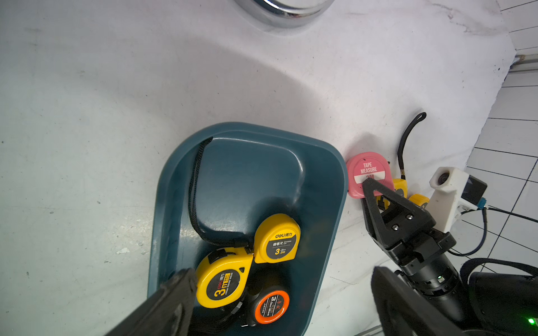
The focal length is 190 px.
Operator: Is the pink tape measure right of the gripper or left of it?
[A] left
[B] right
Robot: B
Operator: Please estimate how far the pink tape measure lies ahead of the gripper tips along its pointing axis.
[A] 3.4 inches
[B] 6.9 inches
Robot: B
